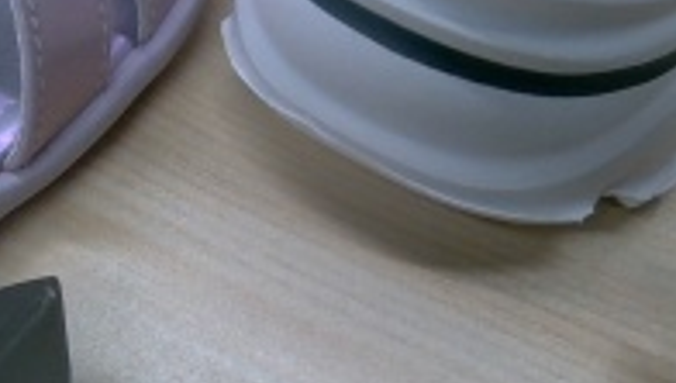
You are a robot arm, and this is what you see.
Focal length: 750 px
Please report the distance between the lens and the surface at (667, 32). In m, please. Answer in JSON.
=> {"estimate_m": 0.094}
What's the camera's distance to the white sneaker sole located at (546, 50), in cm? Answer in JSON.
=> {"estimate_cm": 9.1}
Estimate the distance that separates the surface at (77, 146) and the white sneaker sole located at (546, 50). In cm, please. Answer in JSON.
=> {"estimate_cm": 6.9}
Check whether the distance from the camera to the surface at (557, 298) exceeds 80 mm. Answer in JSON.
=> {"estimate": true}
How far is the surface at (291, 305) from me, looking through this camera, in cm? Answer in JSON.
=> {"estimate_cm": 10.8}
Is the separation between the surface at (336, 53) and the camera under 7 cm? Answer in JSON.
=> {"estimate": false}
